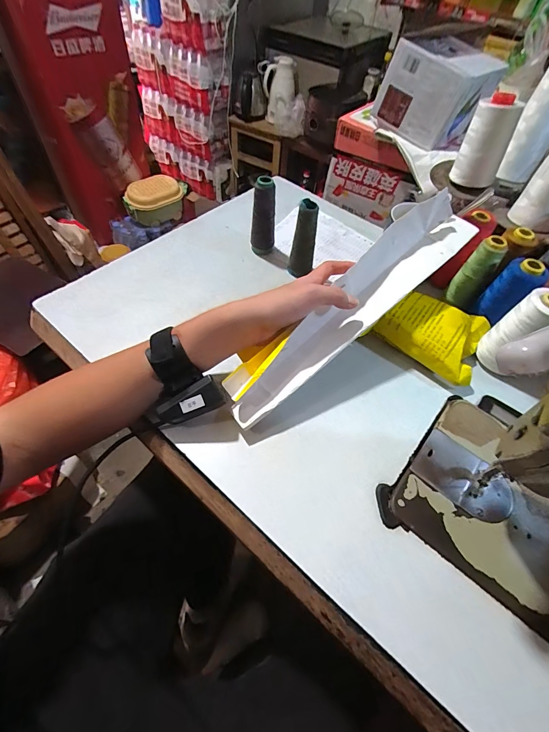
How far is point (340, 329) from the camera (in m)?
0.35
